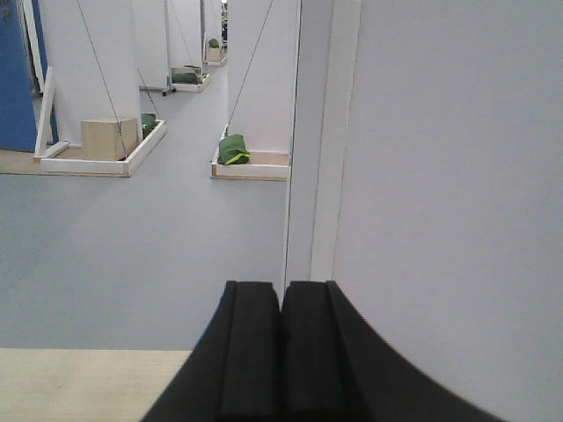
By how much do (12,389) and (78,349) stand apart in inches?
8.00

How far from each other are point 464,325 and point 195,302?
1.19 metres

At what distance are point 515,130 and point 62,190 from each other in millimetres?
2612

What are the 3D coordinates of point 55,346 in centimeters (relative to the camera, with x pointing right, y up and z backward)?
(-71.4, -46.2, -139.2)

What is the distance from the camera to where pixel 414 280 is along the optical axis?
57.7 cm

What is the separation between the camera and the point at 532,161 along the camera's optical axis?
20.52 inches

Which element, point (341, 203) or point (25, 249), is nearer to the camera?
point (341, 203)

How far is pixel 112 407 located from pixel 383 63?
1132mm

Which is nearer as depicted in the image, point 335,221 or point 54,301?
point 335,221

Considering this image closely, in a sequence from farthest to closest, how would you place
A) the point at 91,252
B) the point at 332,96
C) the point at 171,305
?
the point at 91,252 → the point at 171,305 → the point at 332,96

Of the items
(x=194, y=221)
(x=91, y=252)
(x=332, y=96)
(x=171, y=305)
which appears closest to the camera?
(x=332, y=96)

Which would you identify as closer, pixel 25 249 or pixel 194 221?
pixel 25 249

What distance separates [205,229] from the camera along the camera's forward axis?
2170 mm

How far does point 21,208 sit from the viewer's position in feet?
7.67

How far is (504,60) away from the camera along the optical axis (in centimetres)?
48.2

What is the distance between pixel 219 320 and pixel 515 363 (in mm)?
651

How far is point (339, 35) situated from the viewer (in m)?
0.47

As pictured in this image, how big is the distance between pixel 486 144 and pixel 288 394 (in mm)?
509

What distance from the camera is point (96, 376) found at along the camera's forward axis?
1270 millimetres

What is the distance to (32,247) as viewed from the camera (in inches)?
77.48

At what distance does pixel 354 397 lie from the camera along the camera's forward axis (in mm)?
72

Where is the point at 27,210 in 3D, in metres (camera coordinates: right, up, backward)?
(-1.346, -0.053, -2.328)

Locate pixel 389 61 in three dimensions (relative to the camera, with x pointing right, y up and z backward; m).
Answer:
(0.117, 0.152, -0.482)
